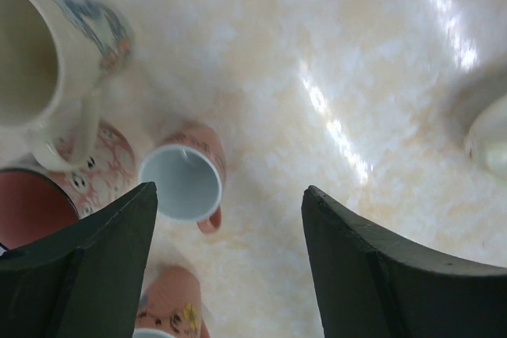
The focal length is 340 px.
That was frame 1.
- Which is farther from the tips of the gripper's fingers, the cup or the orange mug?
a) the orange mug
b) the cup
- b) the cup
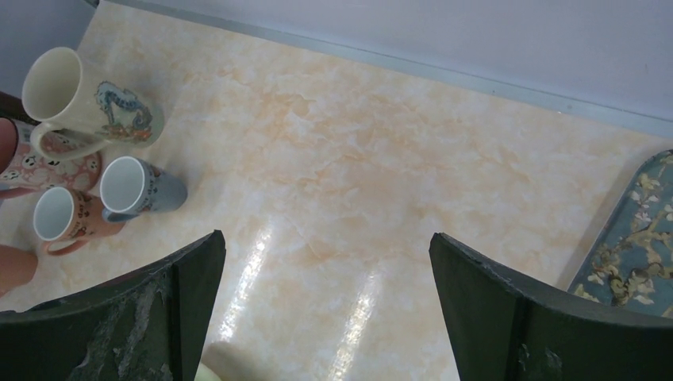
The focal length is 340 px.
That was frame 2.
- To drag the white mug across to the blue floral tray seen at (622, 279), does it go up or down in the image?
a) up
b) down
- b) down
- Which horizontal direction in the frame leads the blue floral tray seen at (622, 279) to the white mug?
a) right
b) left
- b) left
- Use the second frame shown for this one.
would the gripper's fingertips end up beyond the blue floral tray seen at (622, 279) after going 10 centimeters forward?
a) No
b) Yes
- b) Yes
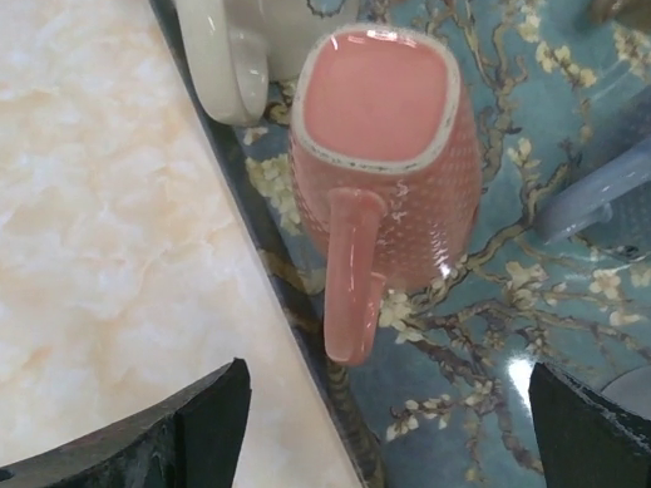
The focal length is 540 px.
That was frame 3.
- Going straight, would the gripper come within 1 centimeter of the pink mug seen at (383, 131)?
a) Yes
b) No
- b) No
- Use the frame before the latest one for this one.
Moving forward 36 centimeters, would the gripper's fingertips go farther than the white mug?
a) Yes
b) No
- a) Yes
